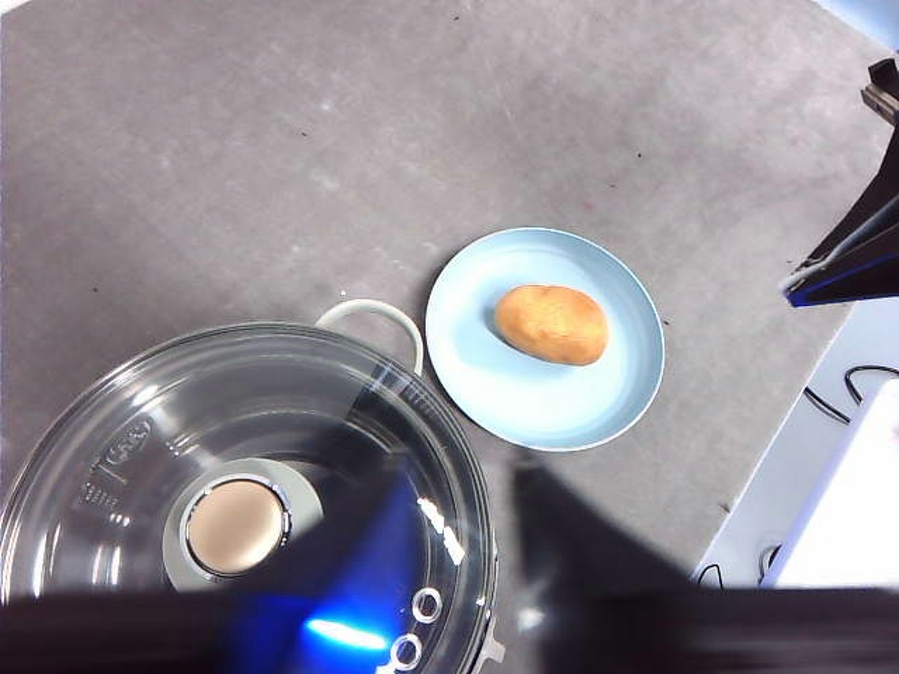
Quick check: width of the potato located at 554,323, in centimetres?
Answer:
roughly 5.7 centimetres
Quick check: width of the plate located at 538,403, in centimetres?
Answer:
roughly 19.6 centimetres
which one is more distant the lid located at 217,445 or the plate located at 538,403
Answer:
the plate
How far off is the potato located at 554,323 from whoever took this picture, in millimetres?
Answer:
roughly 482 millimetres
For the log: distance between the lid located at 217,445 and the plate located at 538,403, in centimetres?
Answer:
roughly 24.7 centimetres
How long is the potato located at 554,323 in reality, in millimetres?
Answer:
roughly 87 millimetres
